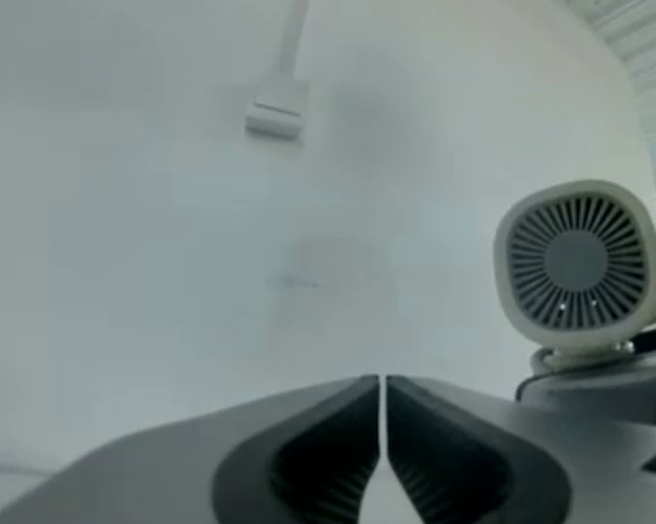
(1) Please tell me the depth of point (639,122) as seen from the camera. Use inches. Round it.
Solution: 39 in or so.
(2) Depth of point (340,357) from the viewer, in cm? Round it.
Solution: Depth: 43 cm.
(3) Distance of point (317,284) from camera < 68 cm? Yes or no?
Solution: Yes
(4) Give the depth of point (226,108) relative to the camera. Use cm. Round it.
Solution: About 40 cm.
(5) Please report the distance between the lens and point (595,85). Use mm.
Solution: 803 mm.
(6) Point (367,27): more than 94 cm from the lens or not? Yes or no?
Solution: No
